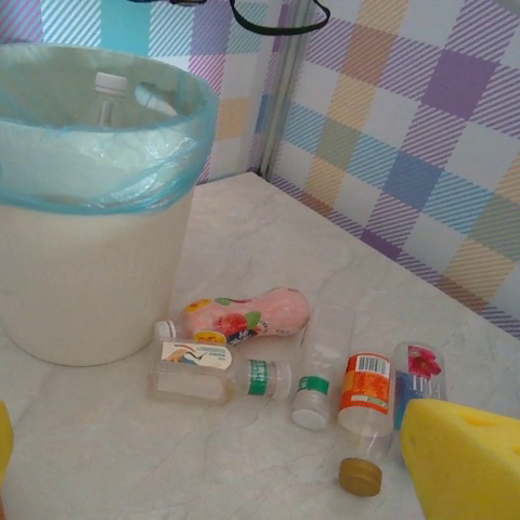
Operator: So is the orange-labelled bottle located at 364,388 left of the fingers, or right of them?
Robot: Right.
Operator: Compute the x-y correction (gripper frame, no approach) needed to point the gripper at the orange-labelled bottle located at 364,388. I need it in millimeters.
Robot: Right 178 millimeters, then down 259 millimeters.
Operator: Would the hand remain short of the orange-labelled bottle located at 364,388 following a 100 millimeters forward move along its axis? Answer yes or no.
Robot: Yes.
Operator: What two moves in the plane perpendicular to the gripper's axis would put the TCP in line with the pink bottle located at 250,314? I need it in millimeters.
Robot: Right 60 millimeters, then down 222 millimeters.
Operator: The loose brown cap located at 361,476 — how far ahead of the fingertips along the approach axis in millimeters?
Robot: Roughly 207 millimeters.
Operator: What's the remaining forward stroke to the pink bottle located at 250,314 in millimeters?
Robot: Roughly 382 millimeters.
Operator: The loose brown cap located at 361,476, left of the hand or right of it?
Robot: Right.
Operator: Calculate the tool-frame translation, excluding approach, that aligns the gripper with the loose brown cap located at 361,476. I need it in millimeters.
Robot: Right 153 millimeters, then down 293 millimeters.
